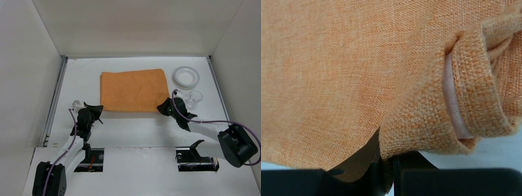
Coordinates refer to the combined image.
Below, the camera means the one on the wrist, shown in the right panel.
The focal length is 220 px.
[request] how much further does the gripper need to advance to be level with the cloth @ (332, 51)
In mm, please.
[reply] Roughly 118 mm.
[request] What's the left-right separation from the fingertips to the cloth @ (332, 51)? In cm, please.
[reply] 6.9 cm to the left.
